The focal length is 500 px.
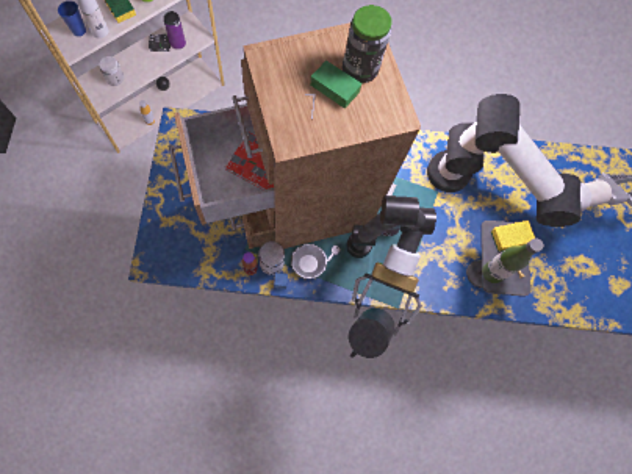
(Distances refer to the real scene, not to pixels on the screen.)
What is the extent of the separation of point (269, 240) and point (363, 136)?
55.9cm

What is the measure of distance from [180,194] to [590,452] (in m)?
1.850

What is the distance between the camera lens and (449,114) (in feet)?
8.060

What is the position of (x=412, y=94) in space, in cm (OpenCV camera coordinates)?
(45.6, -68.9, 248.1)

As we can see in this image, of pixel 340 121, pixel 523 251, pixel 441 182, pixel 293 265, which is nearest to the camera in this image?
pixel 340 121

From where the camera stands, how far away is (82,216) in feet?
7.035

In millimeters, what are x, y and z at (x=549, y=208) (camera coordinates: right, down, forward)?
(621, -75, 1400)

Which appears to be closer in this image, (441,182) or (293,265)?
(293,265)

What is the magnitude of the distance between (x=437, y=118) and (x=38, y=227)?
1.912 m

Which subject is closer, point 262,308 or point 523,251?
point 523,251

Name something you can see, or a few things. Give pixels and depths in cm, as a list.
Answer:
- mug (371, 333): 111.5 cm
- bowl (308, 262): 152.3 cm
- bottle (510, 260): 123.1 cm
- can (271, 257): 140.8 cm

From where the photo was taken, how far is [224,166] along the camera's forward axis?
4.231 feet

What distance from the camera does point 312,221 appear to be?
1.377 m

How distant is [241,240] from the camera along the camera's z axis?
5.040ft

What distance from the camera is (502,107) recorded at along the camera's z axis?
134.2cm

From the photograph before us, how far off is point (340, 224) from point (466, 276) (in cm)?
42.4

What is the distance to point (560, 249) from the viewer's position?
1.606 meters

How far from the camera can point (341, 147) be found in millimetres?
1021
